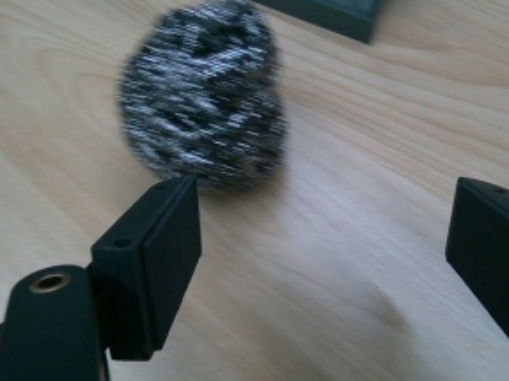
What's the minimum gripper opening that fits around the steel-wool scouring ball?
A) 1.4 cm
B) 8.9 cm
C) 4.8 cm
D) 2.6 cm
C
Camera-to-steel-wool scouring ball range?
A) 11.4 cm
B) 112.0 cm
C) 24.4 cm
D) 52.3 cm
A
